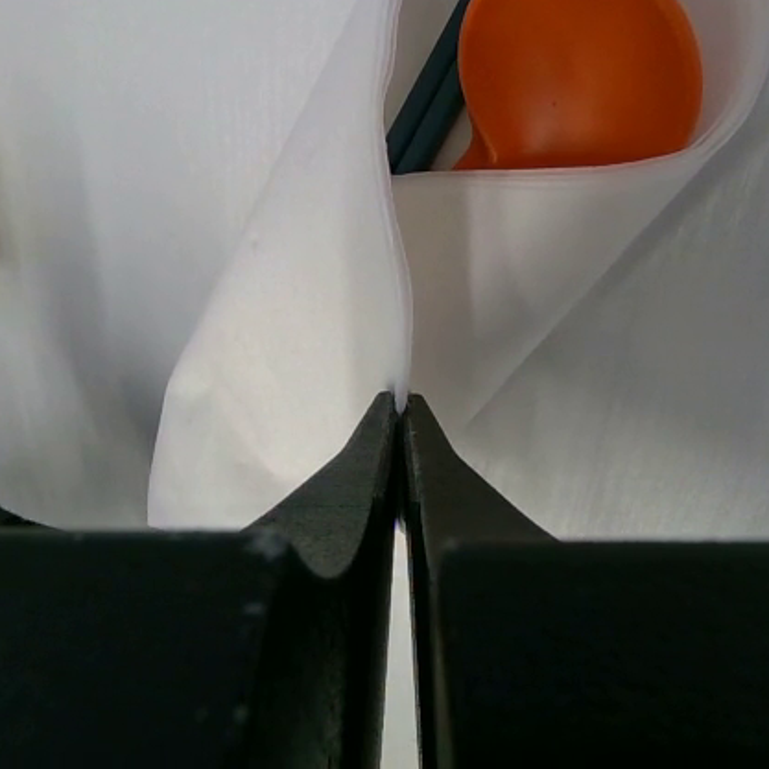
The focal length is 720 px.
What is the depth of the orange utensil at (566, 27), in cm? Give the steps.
True size ~ 3.4 cm
Opposite edges: (463, 27), (690, 27)
Size in pixels = 690 - 463 = 227 px
Distance = focal length * true size / size in pixels = 720 * 3.4 / 227 = 10.8 cm
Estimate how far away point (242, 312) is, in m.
0.174
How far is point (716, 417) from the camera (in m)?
0.139
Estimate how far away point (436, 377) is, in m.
0.158
